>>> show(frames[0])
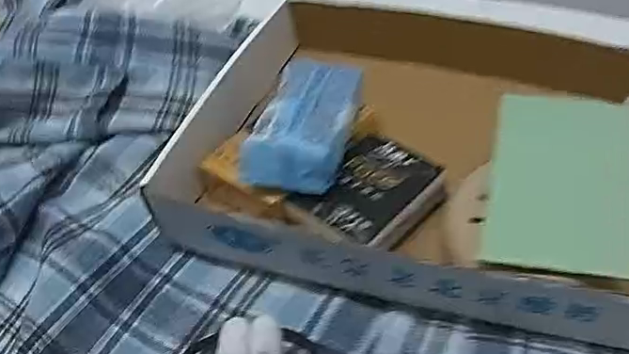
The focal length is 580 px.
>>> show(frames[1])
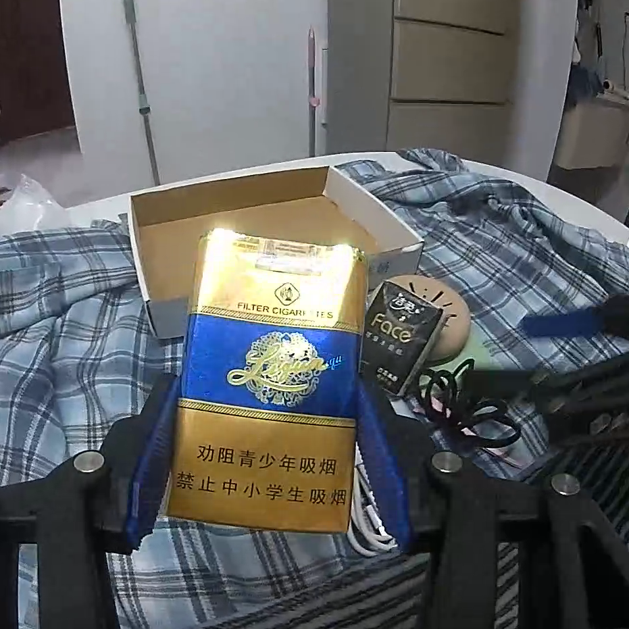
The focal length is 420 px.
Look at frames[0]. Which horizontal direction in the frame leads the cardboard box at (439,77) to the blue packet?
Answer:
Left.
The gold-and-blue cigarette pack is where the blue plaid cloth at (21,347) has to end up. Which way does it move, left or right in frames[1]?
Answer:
Right.
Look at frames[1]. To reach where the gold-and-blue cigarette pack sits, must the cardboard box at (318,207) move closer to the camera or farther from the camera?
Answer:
Closer.
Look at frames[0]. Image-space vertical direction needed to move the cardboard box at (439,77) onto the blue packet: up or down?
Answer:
Down.
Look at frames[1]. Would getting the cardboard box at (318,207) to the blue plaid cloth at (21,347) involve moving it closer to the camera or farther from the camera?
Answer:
Closer.
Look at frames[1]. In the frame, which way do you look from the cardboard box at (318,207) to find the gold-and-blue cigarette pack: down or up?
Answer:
Down.
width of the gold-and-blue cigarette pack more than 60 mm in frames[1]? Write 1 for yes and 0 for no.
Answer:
0
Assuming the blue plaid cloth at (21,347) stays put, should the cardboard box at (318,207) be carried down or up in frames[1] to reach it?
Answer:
Down.
